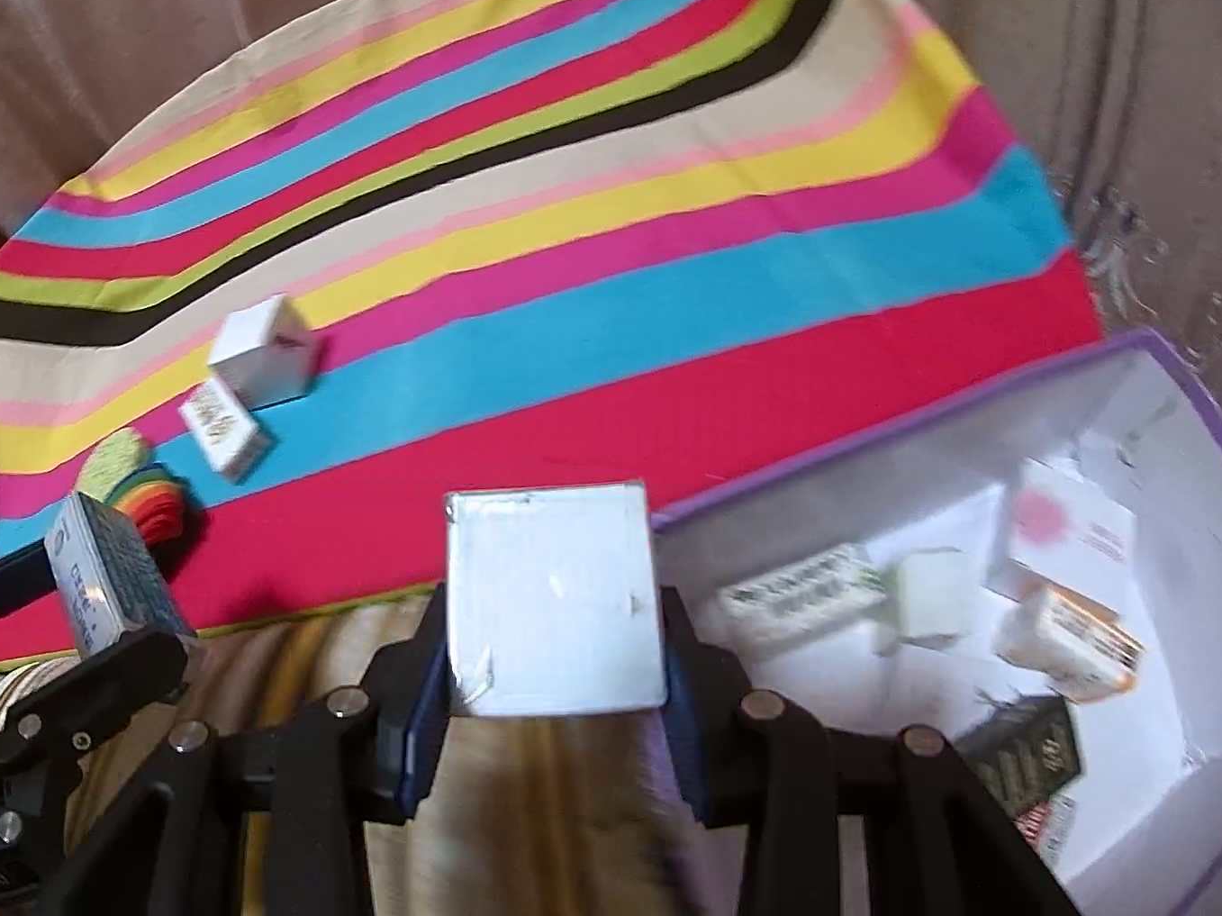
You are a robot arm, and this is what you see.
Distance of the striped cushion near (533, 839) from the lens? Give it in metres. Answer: Around 0.115 metres
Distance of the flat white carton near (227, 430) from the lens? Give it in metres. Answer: Around 0.246 metres
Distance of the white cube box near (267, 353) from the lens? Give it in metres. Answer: Around 0.241 metres
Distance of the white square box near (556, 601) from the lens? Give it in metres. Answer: Around 0.098 metres
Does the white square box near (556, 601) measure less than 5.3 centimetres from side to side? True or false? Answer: True
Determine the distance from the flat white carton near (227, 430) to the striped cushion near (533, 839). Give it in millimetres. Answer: Around 236 millimetres
